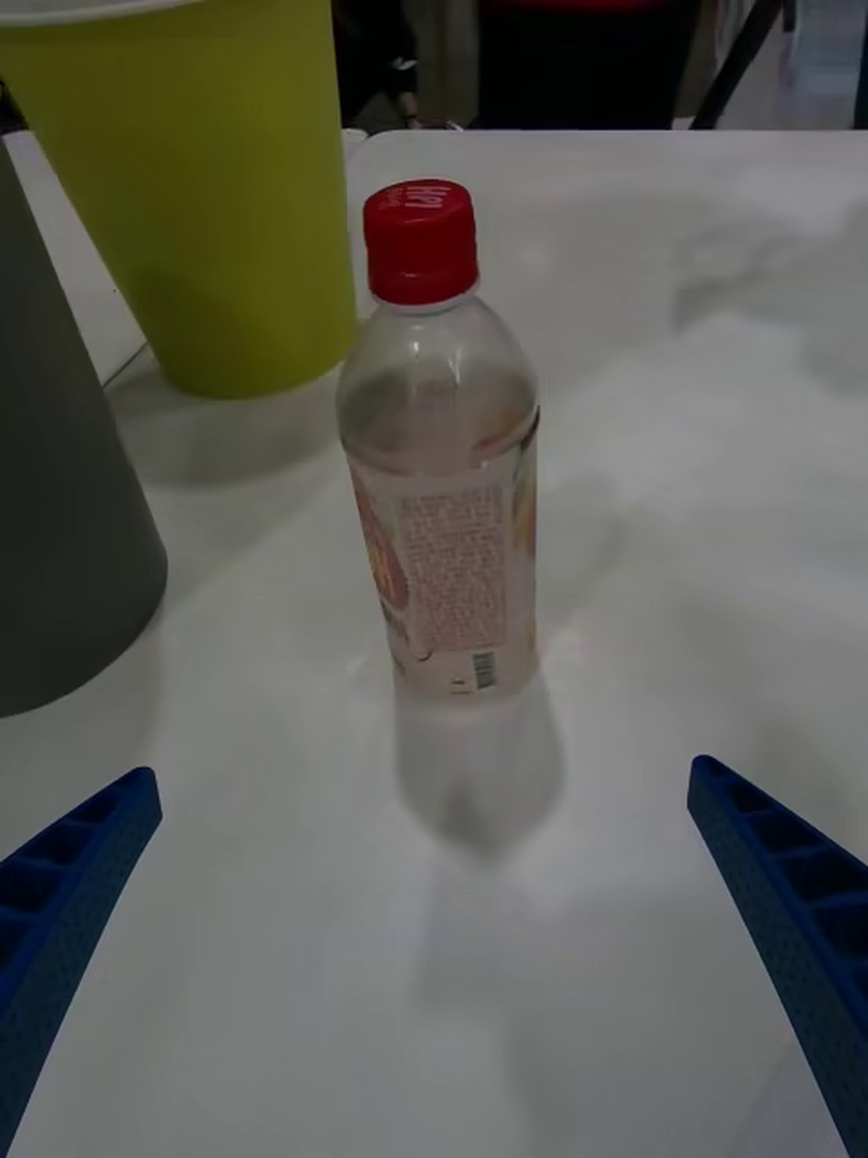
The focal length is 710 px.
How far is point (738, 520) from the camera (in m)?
0.381
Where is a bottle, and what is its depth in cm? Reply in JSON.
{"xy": [445, 471], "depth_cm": 21.9}
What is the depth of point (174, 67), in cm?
34.6
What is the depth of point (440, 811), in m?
0.292
